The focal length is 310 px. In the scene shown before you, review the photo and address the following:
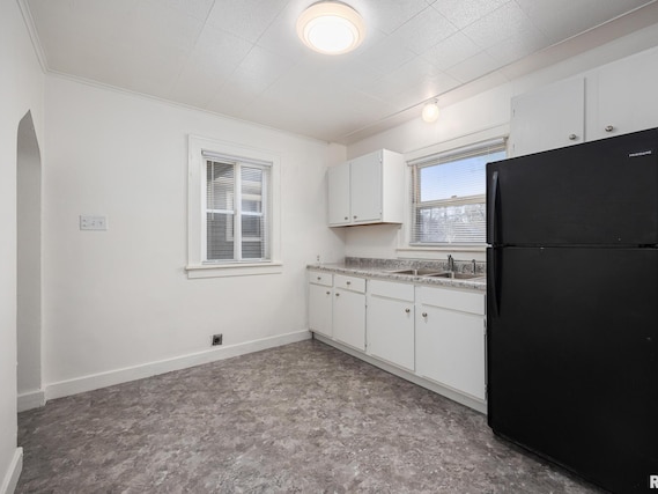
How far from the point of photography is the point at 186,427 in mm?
2071

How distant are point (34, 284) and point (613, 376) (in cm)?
367

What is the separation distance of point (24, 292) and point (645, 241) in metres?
3.81

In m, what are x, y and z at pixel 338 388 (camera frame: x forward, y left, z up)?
(2.59, -0.08, -1.18)

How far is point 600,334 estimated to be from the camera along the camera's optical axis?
1.43m

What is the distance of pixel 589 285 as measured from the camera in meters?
1.47

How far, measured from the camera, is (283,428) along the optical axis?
80.5 inches

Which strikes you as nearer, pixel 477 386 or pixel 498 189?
pixel 498 189

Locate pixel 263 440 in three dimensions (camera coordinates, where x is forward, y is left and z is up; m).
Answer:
(1.93, 0.41, -1.20)

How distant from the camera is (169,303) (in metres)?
2.97

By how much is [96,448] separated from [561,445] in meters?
2.60

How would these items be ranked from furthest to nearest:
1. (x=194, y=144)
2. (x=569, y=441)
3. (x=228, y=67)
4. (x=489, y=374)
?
(x=194, y=144) > (x=228, y=67) > (x=489, y=374) > (x=569, y=441)

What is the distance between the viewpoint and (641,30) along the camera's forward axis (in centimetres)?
189

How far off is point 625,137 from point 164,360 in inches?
143

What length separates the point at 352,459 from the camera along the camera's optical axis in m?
1.74

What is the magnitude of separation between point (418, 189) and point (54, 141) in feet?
10.7

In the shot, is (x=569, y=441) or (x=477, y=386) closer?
(x=569, y=441)

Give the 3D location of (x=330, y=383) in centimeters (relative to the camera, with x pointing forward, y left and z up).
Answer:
(267, -2, -118)

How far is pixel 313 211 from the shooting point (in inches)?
156

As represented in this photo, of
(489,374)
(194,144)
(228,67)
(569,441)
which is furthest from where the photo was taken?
(194,144)

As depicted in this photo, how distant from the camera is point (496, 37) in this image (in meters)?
1.98

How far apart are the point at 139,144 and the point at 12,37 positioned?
1.26 meters
